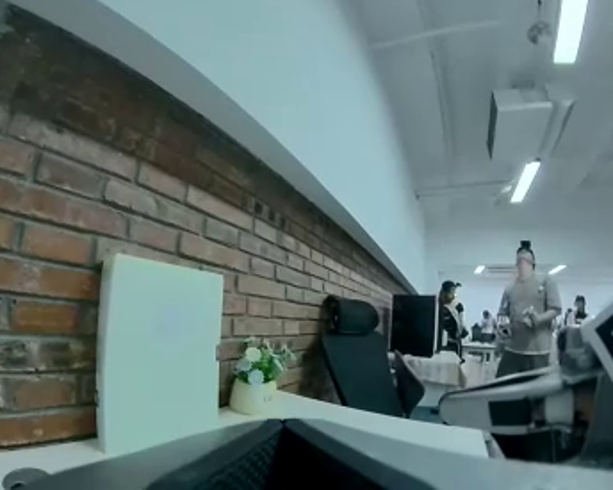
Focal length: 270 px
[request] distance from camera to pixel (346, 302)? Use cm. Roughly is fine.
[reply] 111
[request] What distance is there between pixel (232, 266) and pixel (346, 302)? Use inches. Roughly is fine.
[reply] 23
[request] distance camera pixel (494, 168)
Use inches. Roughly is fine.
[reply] 130
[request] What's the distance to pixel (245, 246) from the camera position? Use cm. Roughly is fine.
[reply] 72
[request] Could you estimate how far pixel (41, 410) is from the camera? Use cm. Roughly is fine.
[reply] 24
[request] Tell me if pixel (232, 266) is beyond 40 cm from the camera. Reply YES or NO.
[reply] YES
